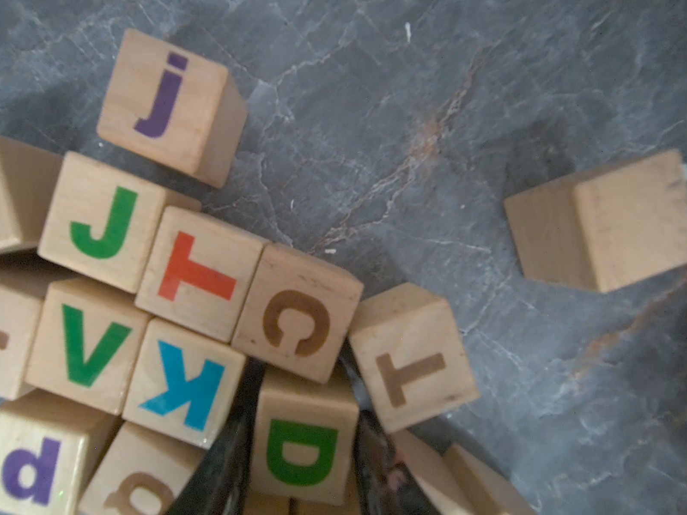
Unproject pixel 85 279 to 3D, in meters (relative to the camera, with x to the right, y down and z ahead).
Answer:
(-0.080, 0.006, 0.079)

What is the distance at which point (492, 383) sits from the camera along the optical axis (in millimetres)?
123

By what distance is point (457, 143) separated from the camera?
114 mm

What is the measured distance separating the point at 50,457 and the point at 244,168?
10.4 centimetres

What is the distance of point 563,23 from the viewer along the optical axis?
4.59 inches

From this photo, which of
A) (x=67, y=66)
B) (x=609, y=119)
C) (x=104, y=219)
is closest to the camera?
(x=104, y=219)

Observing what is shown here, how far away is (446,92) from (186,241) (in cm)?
10.4

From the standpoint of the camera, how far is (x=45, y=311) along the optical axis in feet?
0.235

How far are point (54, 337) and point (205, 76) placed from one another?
0.082 metres

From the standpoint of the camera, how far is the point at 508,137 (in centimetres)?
11.7

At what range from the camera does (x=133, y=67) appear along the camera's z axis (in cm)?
7.1

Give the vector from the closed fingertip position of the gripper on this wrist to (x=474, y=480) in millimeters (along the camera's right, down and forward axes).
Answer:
(55, 18, 8)

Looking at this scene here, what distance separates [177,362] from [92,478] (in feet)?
0.143

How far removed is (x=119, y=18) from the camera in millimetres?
95

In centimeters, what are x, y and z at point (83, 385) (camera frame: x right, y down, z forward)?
(-7.6, 3.5, 7.5)

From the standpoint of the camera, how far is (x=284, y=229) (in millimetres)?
108

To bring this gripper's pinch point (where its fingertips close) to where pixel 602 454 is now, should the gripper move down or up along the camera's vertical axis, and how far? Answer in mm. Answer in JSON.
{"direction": "down", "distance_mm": 23}

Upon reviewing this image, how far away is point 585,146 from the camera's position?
121 millimetres

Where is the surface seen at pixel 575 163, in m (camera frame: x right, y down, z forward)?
(0.085, -0.033, 0.121)

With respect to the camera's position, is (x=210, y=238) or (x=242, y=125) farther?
(x=242, y=125)

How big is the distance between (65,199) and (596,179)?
0.147 metres

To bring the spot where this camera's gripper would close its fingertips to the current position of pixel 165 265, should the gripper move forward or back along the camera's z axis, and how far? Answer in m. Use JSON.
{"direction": "back", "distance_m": 0.018}

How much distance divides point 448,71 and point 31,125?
15.6 centimetres

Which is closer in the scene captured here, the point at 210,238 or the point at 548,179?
the point at 210,238

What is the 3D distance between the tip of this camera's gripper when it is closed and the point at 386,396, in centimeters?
2.9

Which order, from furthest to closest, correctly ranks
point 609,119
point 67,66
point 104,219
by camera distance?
point 609,119 > point 67,66 > point 104,219

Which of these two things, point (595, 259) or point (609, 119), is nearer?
point (595, 259)
